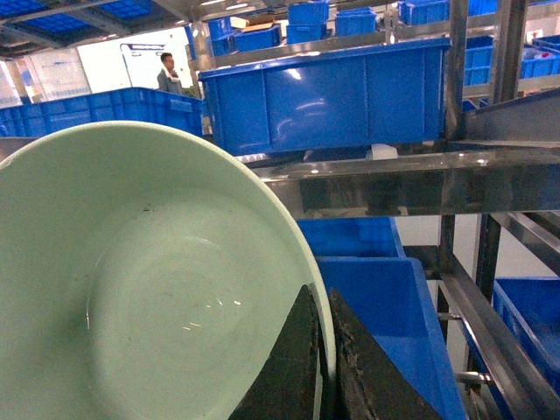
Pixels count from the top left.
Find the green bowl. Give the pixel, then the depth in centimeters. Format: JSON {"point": [132, 280], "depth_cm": 13.3}
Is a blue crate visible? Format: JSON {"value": true}
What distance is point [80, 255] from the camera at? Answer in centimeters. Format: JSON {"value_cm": 13.2}
